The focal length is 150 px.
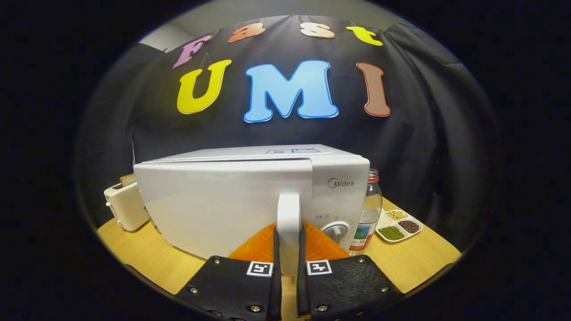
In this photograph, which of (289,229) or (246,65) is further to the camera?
(246,65)

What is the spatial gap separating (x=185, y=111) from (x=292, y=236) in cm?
69.1

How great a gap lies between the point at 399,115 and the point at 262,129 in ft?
1.91

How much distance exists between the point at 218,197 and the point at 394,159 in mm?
645

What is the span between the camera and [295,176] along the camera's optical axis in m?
0.15

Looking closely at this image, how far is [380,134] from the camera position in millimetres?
489

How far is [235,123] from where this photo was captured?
1.625ft

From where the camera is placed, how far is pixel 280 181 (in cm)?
15.5

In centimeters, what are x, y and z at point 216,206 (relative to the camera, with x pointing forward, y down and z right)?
(16.4, 5.8, -9.4)

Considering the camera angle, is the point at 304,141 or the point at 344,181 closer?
the point at 344,181

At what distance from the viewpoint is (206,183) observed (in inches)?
6.20

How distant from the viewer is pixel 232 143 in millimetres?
512

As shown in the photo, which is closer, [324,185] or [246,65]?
[324,185]

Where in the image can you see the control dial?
[335, 230]

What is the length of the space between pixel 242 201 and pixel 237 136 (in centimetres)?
40.9

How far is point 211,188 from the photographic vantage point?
159 mm

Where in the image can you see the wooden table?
(414, 263)

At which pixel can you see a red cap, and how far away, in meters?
(374, 179), 0.201 meters

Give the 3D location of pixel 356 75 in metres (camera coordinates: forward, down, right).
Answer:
(0.428, -0.419, 0.267)

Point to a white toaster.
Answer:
(126,209)

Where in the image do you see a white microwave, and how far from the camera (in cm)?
(250, 196), 16.0 cm

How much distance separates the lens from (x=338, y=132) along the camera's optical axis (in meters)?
0.49
